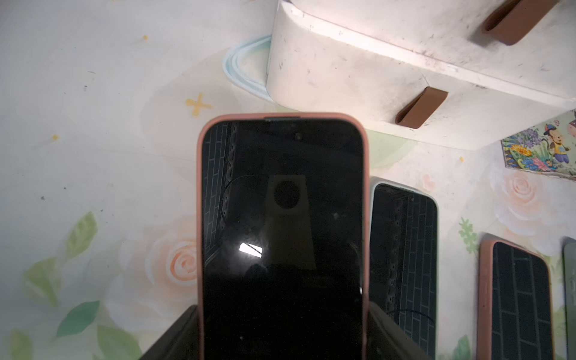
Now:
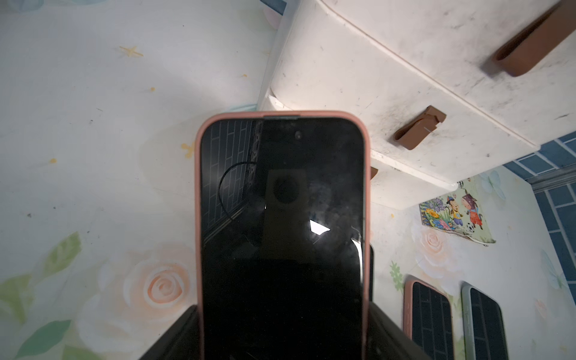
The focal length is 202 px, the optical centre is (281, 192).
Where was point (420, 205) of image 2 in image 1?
[503, 141]
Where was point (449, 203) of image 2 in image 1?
[548, 134]
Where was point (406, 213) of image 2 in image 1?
[482, 154]
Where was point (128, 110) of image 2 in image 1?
[121, 68]
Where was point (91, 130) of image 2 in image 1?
[86, 98]
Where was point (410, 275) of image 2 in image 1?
[488, 234]
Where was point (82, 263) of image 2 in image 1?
[100, 243]
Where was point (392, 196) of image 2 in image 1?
[463, 133]
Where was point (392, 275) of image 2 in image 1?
[463, 235]
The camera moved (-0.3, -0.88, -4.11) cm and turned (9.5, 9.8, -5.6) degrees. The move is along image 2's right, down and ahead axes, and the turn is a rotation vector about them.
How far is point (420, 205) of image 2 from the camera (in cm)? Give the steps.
Match in image 1: (503, 141)
Lens distortion: small
Corrected for the turn = (503, 141) rotated by (-9.5, -9.8, 5.6) degrees = (437, 197)
Parallax in x = 437 − 420 = 17 px
Pixels from centre = 437 − 281 = 156 px
Depth = (focal length × move right − pixels from centre × move ahead) ÷ parallax = (202 × (-0.3) − 156 × (-4.11)) ÷ 17 = (-60.6 − (-641.16)) ÷ 17 = 580.56 ÷ 17 = 34.2 cm
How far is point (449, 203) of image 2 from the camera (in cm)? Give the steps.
Match in image 1: (548, 134)
Lens distortion: small
Corrected for the turn = (548, 134) rotated by (-9.5, -9.8, 5.6) degrees = (468, 195)
Parallax in x = 468 − 449 = 19 px
Pixels from centre = 468 − 281 = 187 px
Depth = (focal length × move right − pixels from centre × move ahead) ÷ parallax = (202 × (-0.3) − 187 × (-4.11)) ÷ 19 = (-60.6 − (-768.57)) ÷ 19 = 707.97 ÷ 19 = 37.3 cm
